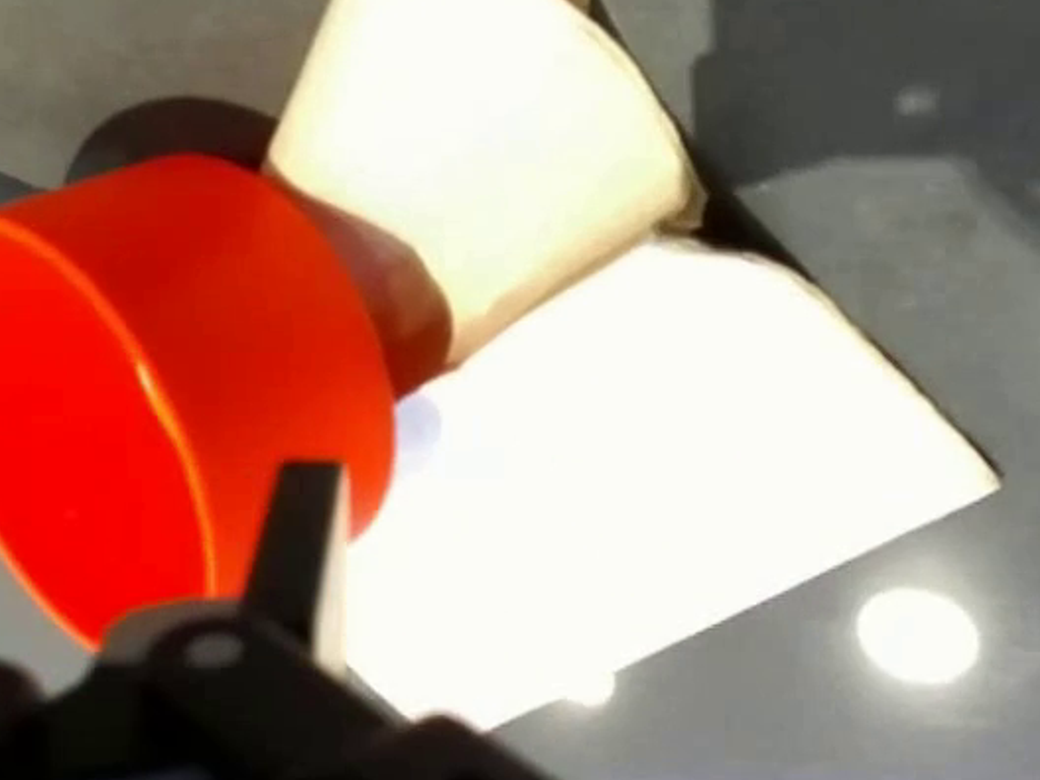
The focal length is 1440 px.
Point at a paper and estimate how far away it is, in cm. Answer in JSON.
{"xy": [477, 144], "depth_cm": 23.2}
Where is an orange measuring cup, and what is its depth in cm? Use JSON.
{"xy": [134, 312], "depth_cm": 22.4}
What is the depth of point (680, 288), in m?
0.232
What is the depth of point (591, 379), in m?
0.252
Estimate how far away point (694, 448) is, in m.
0.268
